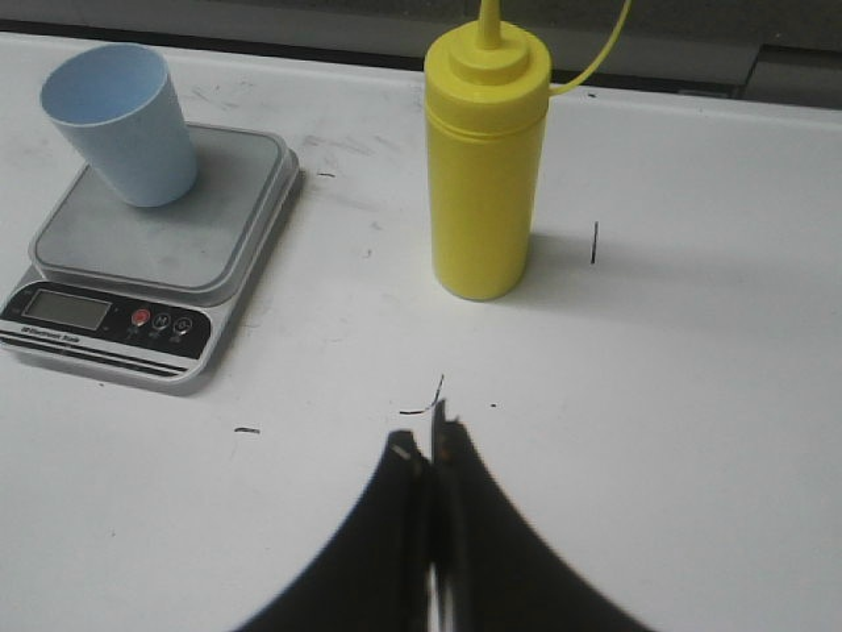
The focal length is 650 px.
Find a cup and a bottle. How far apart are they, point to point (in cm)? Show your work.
Cup: pixel (112, 102), depth ≈ 41.8 cm
Bottle: pixel (487, 69), depth ≈ 29.3 cm
Gap in the image plane ≈ 22.8 cm
Depth gap = 41.8 − 29.3 = 12.5 cm
Total distance = √(gap in the image plane² + depth gap²) = √(22.8² + 12.5²) = 26.0 cm
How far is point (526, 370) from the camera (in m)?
0.403
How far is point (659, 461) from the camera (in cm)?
36.7
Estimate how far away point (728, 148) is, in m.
0.499
